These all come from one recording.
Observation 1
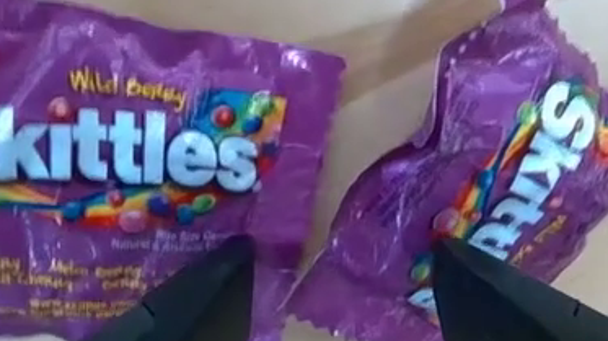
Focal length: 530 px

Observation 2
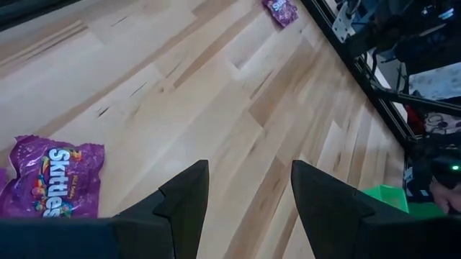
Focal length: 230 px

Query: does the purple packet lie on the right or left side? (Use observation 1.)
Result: Left.
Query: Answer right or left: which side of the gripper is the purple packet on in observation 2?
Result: Left.
